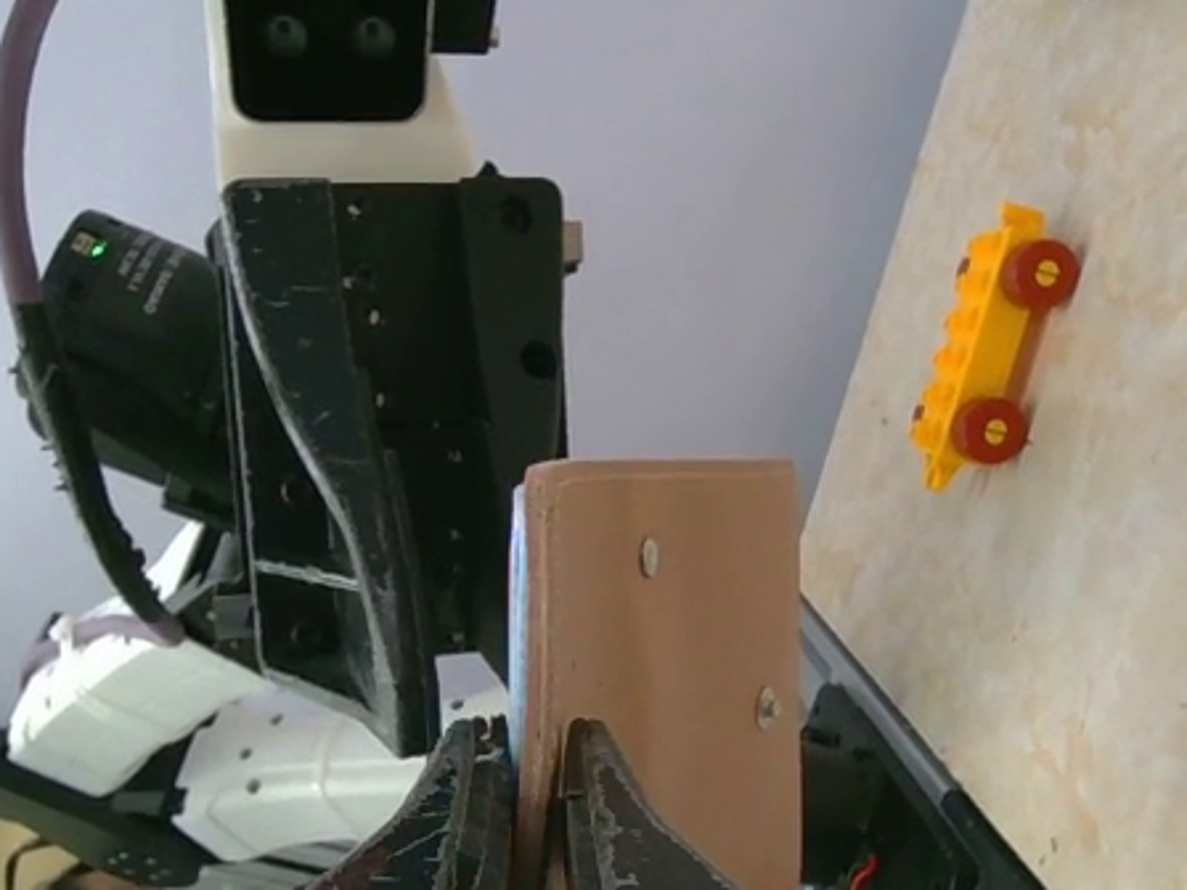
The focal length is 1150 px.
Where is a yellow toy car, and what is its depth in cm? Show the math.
Pixel: (992, 337)
Opposite edges: (953, 478), (1038, 210)
Size in pixels = sqrt((1038 - 953)^2 + (478 - 210)^2) = 281 px
Physical size ≈ 11.3 cm
Distance from the camera = focal length * physical size / size in pixels = 1150 * 11.3 / 281 = 46.2 cm
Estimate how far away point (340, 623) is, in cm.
23.5
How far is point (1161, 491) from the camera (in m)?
0.363
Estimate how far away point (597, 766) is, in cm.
11.9
